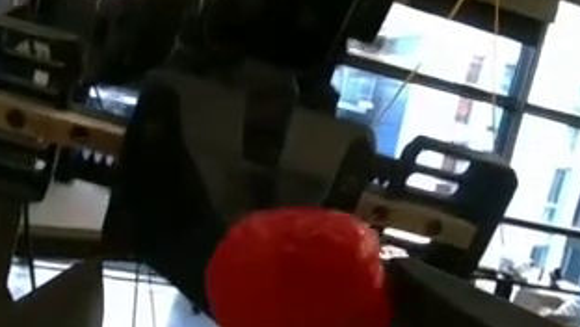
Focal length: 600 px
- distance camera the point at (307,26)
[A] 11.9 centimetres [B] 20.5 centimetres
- B
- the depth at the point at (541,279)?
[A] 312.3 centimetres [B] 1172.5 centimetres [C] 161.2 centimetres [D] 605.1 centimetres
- A
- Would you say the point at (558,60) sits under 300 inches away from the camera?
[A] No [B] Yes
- B
